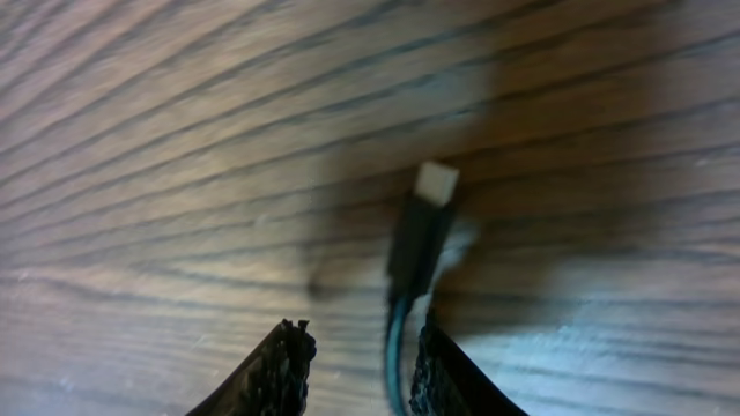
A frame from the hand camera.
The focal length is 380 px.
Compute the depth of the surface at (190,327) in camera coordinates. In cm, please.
13.4
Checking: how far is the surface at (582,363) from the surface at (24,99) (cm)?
16.9
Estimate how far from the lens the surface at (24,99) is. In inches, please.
4.4
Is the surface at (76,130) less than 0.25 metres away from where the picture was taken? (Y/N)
Y
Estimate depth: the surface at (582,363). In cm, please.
8.8
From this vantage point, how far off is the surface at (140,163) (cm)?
10.7
